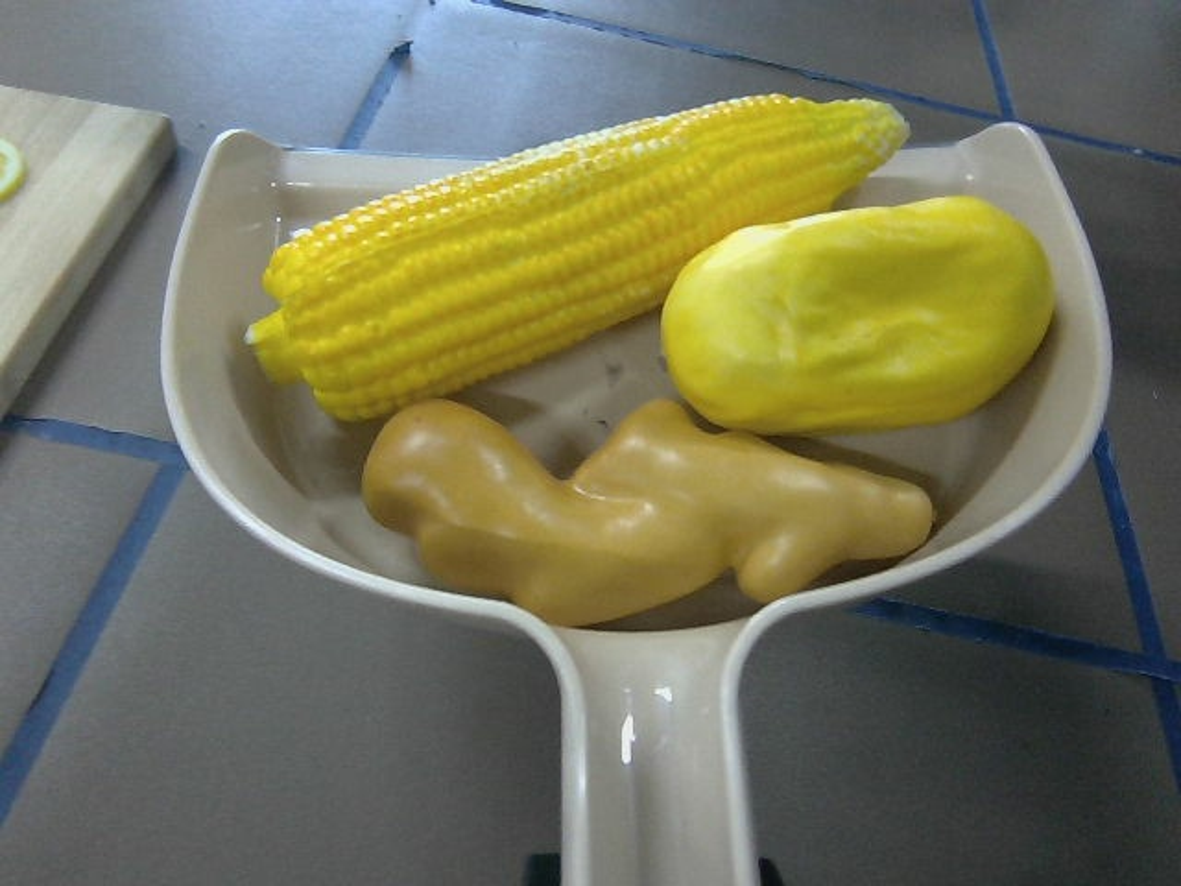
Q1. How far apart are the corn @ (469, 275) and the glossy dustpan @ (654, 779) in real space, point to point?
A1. 4.7 inches

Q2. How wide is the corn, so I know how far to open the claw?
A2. 1.8 inches

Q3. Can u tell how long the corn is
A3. 7.1 inches

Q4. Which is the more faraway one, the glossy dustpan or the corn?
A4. the corn

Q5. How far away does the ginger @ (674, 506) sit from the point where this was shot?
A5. 7.2 inches

